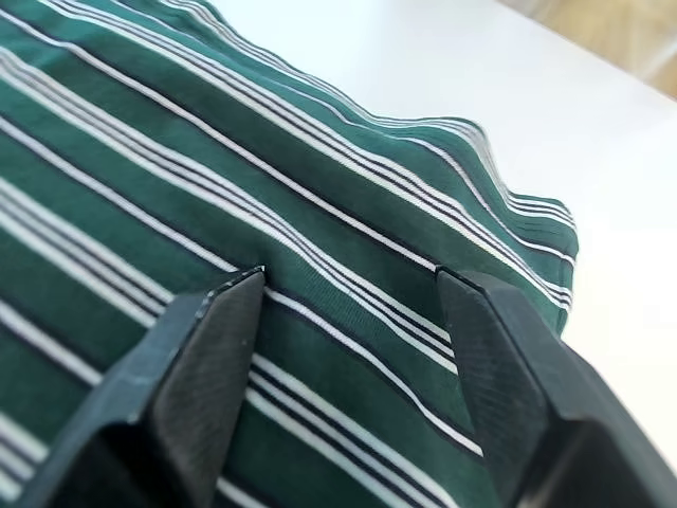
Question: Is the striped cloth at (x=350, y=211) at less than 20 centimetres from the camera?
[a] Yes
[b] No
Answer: a

